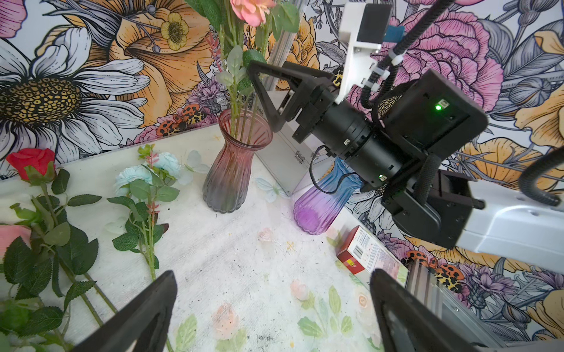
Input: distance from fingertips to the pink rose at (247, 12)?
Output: Around 263 millimetres.
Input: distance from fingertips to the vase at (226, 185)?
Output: Around 330 millimetres.
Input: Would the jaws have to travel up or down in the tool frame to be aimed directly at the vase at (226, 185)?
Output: Down.
